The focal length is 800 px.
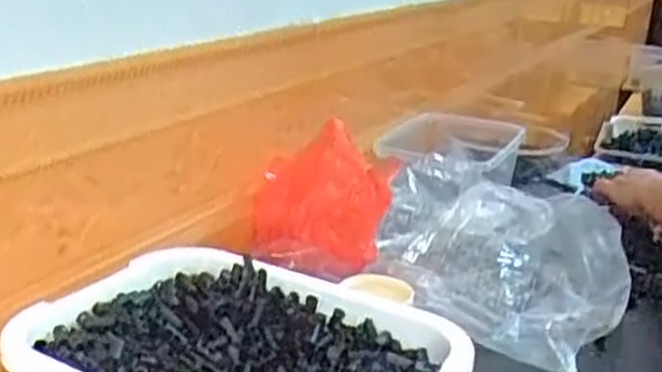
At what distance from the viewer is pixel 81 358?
47.1 cm

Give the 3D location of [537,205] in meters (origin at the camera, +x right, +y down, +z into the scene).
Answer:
(0.228, 0.022, 0.885)

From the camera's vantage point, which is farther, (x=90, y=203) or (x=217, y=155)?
(x=217, y=155)

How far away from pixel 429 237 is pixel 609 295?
7.63 inches

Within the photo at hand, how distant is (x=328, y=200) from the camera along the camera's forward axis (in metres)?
0.75

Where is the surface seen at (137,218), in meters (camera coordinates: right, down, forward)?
(-0.160, 0.027, 0.657)

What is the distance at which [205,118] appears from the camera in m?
0.73

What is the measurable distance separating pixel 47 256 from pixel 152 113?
14.1 cm

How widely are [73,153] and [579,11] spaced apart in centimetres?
228.8

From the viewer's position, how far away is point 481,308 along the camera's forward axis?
0.77m

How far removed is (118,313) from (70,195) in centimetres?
11.0

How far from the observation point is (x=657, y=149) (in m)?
1.86

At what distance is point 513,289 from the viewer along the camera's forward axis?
2.656 ft

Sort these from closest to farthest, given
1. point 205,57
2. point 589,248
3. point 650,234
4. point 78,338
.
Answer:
1. point 78,338
2. point 205,57
3. point 589,248
4. point 650,234

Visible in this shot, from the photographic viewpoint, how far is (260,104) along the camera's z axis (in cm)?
81.8

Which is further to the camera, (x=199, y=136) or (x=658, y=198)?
(x=658, y=198)

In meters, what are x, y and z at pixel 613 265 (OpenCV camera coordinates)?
(0.293, 0.082, 0.835)

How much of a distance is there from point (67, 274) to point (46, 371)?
16.3cm

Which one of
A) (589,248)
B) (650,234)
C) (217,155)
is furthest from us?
(650,234)

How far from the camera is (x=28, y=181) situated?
541 millimetres

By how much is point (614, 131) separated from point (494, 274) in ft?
3.88

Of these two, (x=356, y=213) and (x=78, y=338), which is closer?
(x=78, y=338)

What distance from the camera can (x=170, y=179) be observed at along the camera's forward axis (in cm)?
67.3
